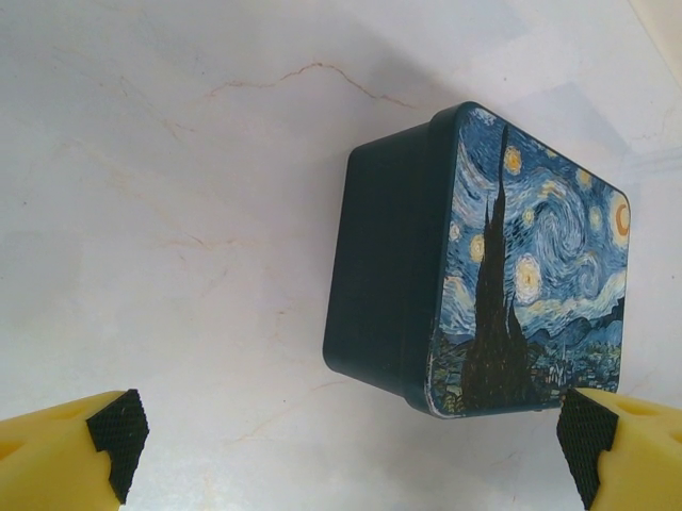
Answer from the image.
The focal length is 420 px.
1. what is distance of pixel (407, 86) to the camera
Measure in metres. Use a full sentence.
Measured from the camera, pixel (407, 86) is 0.256 m away.
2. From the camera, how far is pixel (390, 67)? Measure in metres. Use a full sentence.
The camera is separated from pixel (390, 67) by 0.248 m.
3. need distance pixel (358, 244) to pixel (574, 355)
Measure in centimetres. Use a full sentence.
The actual distance between pixel (358, 244) and pixel (574, 355) is close to 13.3 cm.
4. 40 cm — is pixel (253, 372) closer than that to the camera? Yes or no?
yes
